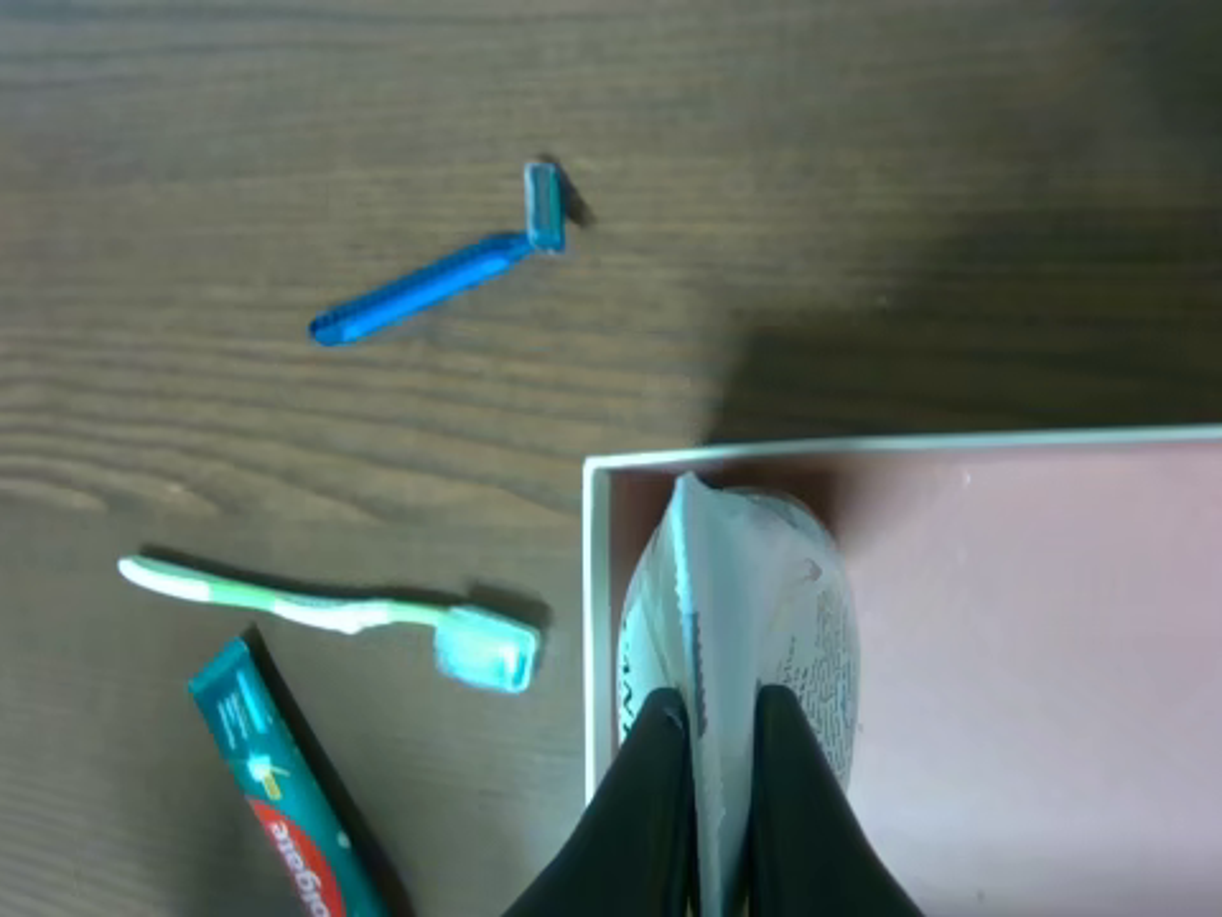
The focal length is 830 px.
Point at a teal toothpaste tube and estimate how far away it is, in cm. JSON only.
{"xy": [232, 699], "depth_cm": 31.4}
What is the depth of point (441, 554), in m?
0.307
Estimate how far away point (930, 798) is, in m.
0.258
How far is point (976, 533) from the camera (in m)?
0.260
